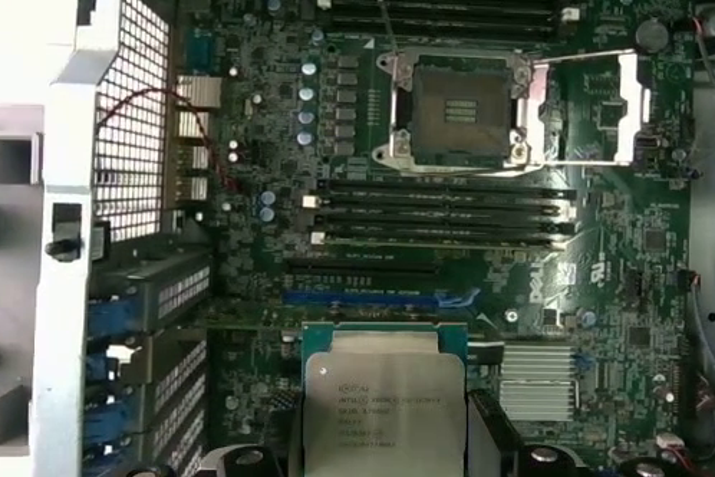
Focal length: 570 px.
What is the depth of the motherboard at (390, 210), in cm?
34.3
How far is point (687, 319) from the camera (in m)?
0.342
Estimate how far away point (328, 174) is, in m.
0.340
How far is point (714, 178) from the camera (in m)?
0.360
